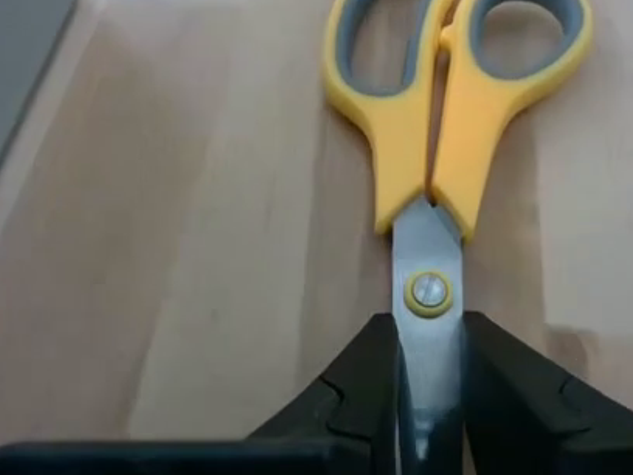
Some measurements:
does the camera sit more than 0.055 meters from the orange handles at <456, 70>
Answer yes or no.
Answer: Yes.
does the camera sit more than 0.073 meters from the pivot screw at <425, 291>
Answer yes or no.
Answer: Yes.
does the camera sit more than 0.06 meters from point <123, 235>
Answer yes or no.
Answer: Yes.
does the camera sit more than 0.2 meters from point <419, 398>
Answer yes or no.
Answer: No.
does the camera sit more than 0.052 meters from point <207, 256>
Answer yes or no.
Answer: Yes.
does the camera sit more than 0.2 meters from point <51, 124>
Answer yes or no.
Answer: No.
